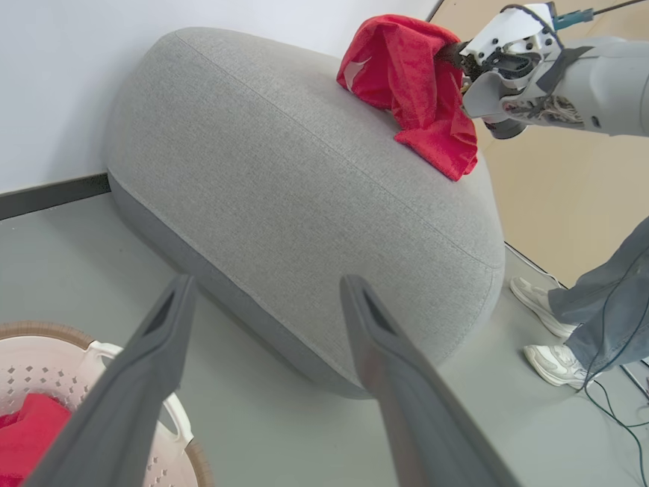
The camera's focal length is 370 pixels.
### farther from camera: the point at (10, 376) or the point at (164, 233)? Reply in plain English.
Of the point at (10, 376) and the point at (164, 233), the camera is farther from the point at (164, 233).

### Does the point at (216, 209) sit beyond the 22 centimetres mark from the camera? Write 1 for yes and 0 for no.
1

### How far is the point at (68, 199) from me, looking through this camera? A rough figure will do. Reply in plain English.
As far as I can tell, the point at (68, 199) is 55 centimetres from the camera.

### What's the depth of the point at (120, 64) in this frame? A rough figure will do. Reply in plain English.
Looking through the camera, the point at (120, 64) is about 47 centimetres away.

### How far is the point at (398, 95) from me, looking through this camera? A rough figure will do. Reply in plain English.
The point at (398, 95) sits 46 centimetres from the camera.

